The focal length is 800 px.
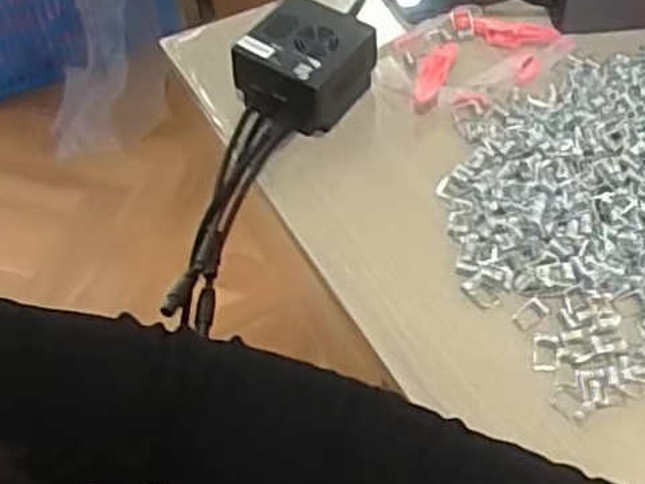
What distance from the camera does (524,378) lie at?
17.65 inches

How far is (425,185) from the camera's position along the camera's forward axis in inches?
20.66

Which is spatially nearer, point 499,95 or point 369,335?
point 369,335

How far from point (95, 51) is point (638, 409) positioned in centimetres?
131.1

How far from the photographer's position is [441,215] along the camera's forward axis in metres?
0.510

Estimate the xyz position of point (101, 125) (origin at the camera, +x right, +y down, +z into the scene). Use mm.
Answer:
(-389, -209, 1482)

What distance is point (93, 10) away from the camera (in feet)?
4.801

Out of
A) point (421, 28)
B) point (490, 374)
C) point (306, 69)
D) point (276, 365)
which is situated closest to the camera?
point (276, 365)

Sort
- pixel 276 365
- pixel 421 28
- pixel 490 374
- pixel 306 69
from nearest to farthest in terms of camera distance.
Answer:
pixel 276 365 < pixel 490 374 < pixel 306 69 < pixel 421 28

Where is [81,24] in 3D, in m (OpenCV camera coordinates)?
(-0.424, -0.387, 1.476)

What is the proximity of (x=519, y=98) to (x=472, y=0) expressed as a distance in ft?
0.348

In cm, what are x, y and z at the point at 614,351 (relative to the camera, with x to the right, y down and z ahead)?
(16.8, 6.3, 44.9)

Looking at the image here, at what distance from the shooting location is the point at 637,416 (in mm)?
430

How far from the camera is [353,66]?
0.535 meters

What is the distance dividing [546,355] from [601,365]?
31mm

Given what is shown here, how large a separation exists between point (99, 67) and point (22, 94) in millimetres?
142

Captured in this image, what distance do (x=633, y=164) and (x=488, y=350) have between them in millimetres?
158

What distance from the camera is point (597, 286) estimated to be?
469 mm

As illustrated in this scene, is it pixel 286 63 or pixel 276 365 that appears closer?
pixel 276 365

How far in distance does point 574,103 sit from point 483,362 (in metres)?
0.207

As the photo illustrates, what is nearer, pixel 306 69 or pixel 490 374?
pixel 490 374

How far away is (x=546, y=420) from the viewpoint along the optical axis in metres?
0.433

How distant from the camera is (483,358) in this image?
45.8 centimetres
